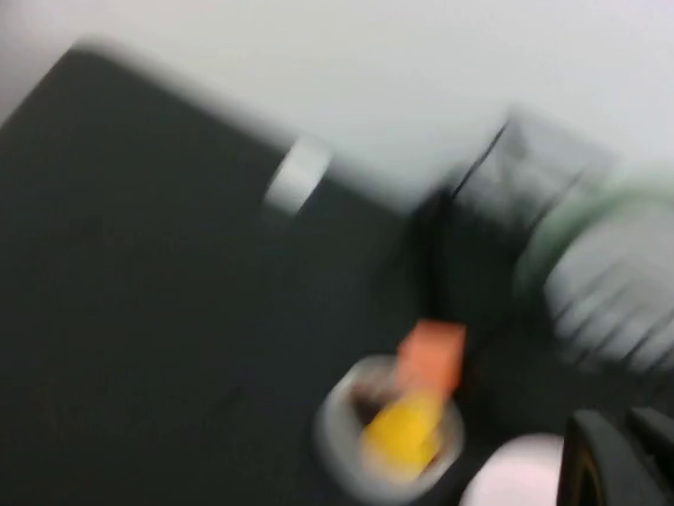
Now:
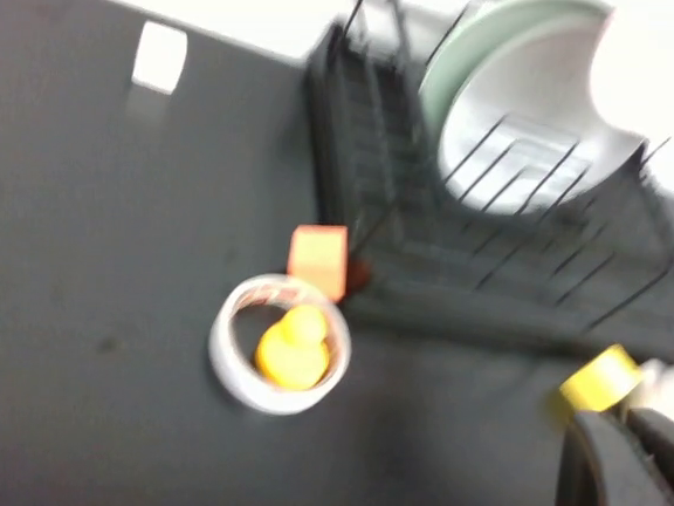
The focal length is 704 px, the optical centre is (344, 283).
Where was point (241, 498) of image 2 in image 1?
out of view
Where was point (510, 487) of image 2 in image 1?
out of view
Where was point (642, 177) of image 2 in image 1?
out of view
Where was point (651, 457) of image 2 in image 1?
on the gripper
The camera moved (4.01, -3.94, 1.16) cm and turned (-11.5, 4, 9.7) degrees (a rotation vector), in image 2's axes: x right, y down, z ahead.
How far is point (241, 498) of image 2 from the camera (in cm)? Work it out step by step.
In image 1: out of view, so can't triangulate
Depth by eye: about 42.3 cm
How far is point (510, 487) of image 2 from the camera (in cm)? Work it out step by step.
In image 1: out of view, so can't triangulate
Depth by eye: about 52.0 cm
